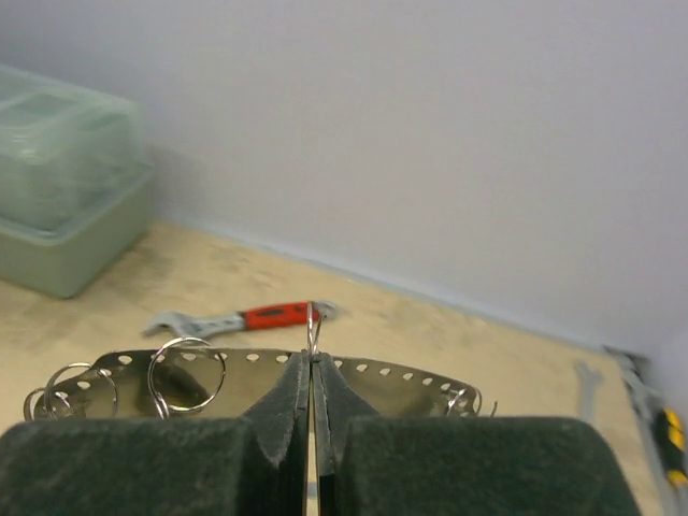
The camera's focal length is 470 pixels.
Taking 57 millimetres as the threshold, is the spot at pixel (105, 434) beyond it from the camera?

nope

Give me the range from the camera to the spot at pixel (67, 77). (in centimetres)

about 68.2 centimetres

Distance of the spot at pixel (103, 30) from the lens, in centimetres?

about 63.0 centimetres

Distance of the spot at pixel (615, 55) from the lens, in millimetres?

about 517 millimetres

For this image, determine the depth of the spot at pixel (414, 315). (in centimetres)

about 69.3 centimetres

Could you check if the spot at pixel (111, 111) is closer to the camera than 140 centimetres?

yep

